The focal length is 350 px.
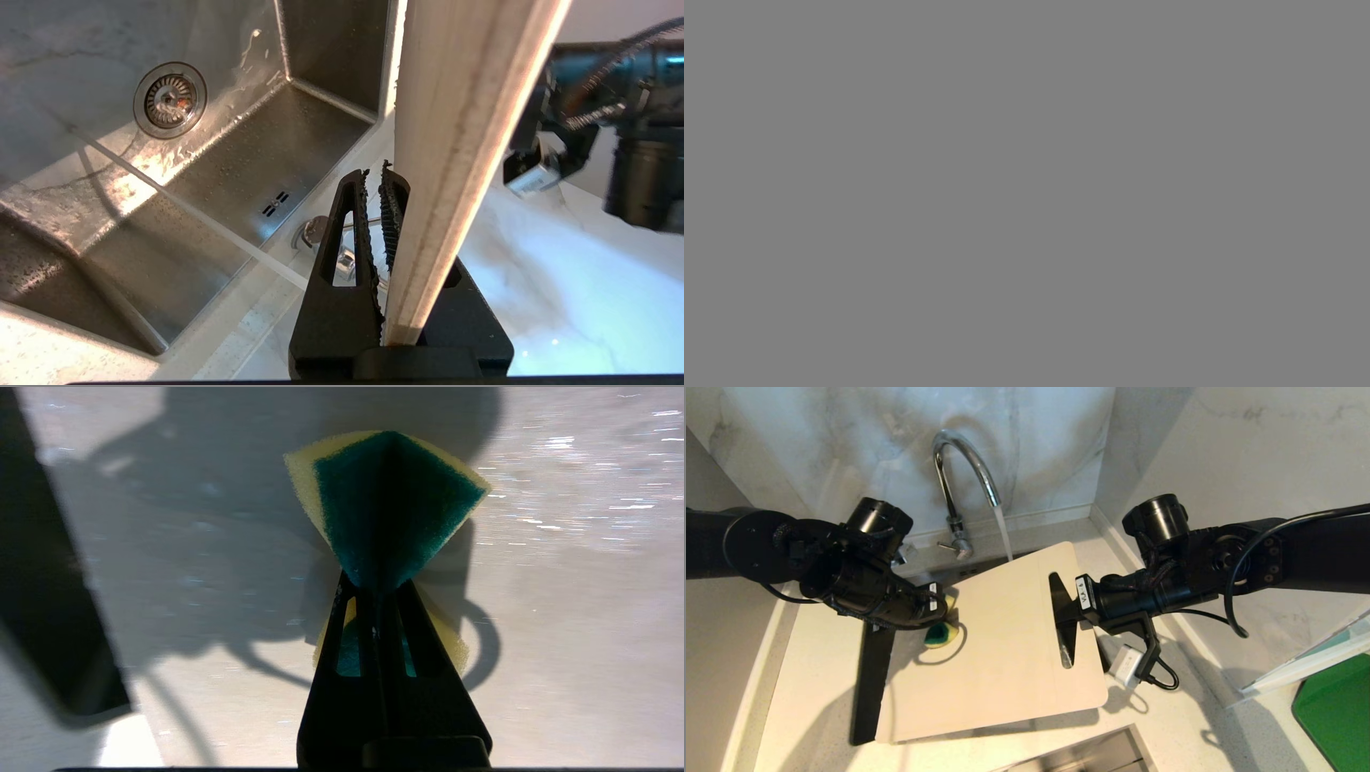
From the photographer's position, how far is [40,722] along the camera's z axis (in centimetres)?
23.7

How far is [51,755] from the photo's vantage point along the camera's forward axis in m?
0.249

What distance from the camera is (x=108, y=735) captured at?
0.258 m

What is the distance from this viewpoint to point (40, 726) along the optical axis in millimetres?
238

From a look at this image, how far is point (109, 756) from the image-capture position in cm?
26.4
